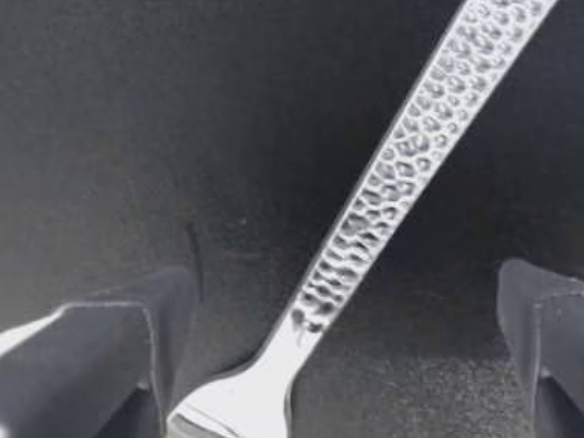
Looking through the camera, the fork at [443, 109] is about 18.4 cm away.
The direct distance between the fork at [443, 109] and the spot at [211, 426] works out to 8.2 cm.
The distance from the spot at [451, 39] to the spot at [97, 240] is 8.0 cm.
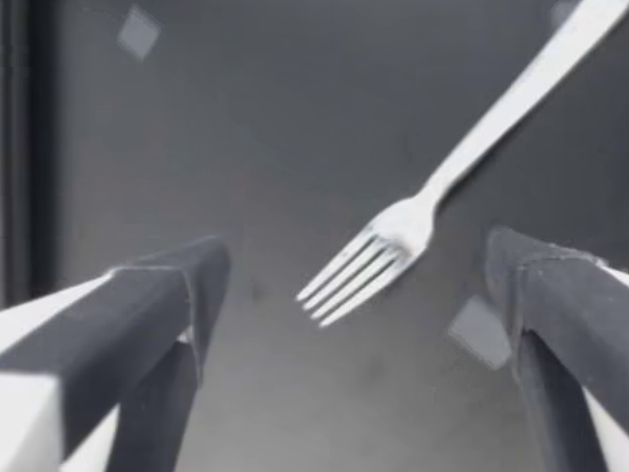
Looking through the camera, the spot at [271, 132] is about 40.2 cm away.
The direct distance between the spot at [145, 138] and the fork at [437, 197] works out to 16.1 cm.
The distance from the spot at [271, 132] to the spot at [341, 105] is 3.8 cm.
